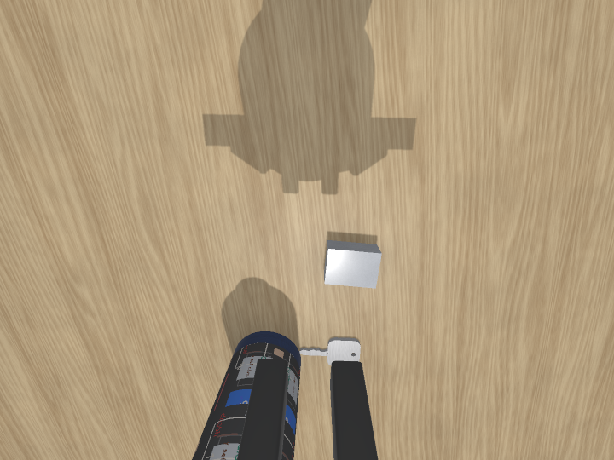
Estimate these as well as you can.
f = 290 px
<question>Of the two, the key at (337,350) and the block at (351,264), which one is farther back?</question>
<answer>key</answer>
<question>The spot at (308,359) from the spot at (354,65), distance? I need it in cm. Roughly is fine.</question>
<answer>23</answer>
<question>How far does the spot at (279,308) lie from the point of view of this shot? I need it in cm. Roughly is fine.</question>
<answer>24</answer>
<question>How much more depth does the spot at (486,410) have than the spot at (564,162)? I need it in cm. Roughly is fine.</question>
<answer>7</answer>
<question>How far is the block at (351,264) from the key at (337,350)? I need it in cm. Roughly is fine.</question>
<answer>9</answer>
